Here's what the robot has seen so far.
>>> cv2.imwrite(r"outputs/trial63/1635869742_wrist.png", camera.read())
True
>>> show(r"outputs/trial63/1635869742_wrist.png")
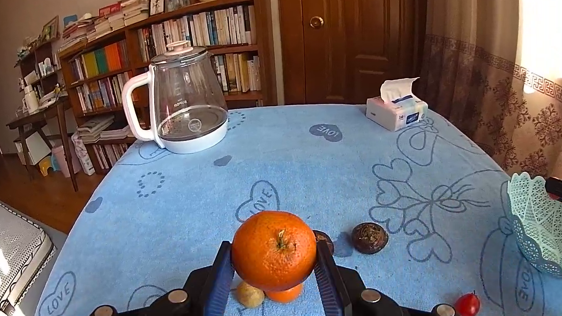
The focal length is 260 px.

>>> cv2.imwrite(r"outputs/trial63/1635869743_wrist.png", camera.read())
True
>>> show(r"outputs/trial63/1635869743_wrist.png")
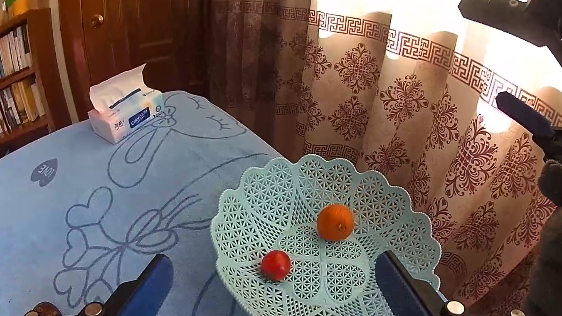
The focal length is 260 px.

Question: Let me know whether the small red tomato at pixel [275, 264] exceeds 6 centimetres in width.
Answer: no

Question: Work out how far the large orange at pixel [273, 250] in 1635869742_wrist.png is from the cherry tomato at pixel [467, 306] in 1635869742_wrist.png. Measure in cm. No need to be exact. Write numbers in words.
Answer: twenty-two centimetres

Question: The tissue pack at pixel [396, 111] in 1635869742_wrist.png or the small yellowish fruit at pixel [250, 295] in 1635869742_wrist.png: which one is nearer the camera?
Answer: the small yellowish fruit

